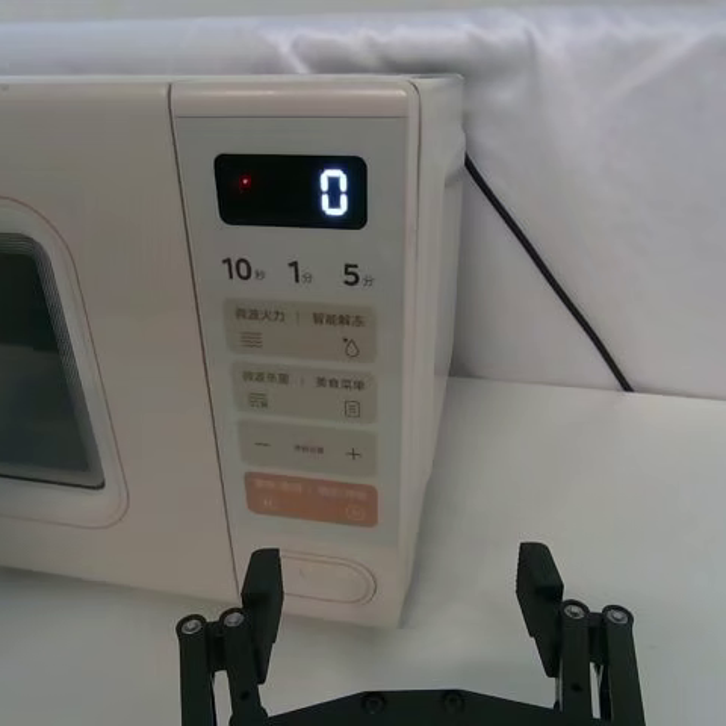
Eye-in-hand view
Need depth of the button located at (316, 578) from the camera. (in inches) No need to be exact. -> About 11 inches from the camera.
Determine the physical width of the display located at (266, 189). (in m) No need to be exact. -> My estimate is 0.02 meters.
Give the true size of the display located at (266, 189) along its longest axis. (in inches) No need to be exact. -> I'd say 2 inches.
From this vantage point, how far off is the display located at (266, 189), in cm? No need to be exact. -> Roughly 20 centimeters.
